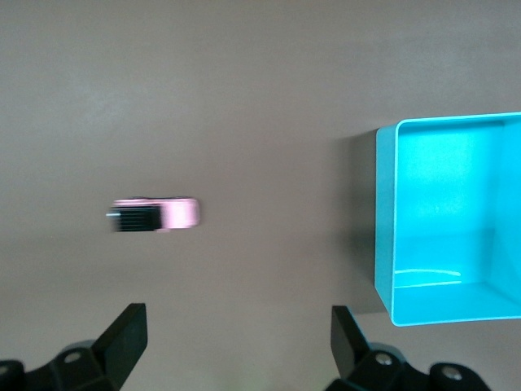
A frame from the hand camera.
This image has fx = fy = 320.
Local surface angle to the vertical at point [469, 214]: 90°
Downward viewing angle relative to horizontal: 78°
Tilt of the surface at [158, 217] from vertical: 83°
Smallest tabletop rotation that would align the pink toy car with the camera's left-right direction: 0°
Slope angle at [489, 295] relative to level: 85°
